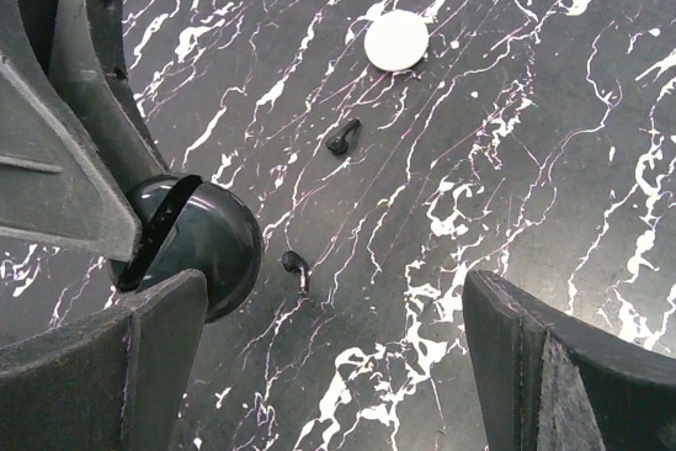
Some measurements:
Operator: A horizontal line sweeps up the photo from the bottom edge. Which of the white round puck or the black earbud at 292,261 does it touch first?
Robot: the black earbud
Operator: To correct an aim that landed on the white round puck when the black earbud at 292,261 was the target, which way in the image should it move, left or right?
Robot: left
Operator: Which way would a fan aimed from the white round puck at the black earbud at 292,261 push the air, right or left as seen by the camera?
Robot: left
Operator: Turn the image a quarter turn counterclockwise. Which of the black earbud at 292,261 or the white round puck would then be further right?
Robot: the black earbud
